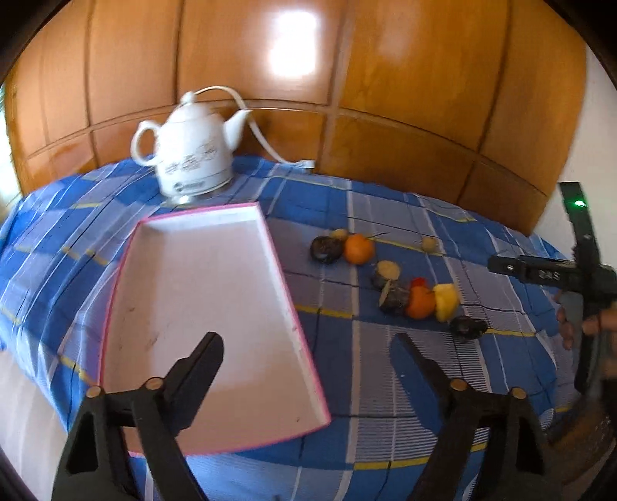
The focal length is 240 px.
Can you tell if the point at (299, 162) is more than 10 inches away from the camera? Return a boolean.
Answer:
True
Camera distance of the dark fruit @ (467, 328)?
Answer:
It's 9 inches away.
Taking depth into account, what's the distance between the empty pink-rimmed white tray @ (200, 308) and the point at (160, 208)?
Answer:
The distance is about 10 inches.
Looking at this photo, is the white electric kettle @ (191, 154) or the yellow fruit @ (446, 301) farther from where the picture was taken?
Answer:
The white electric kettle sits farther back.
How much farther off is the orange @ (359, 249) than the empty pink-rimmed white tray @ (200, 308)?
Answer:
3 inches, approximately.
